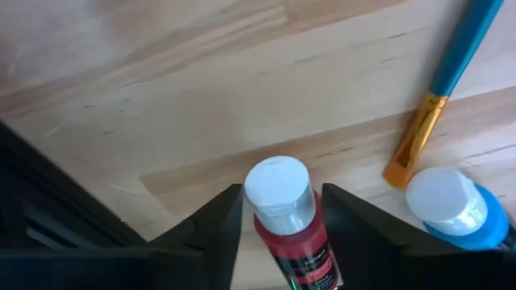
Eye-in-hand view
Which direction, left or right, in the image should the red paint bottle at column 282, row 197 be carried to place it onto the teal-handled brush at column 482, row 13?
A: right B: left
Answer: A
Suppose the red paint bottle at column 282, row 197 stays put and the teal-handled brush at column 482, row 13 gets nudged toward it. Seen from the camera, does the teal-handled brush at column 482, row 13 slide left or right?
A: right B: left
Answer: B
